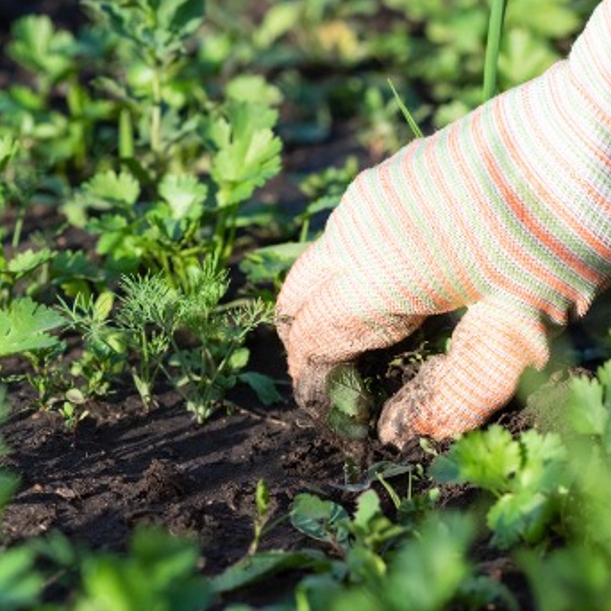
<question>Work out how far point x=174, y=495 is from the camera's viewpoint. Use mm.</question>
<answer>486 millimetres</answer>
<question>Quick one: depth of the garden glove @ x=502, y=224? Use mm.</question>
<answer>478 millimetres</answer>
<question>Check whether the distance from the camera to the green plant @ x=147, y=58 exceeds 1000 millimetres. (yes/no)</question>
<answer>no</answer>
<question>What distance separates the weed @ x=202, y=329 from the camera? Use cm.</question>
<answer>51.0 centimetres</answer>
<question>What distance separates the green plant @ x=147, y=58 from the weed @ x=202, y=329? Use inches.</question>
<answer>6.0 inches</answer>
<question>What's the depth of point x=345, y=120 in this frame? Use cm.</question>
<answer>78.9 centimetres</answer>
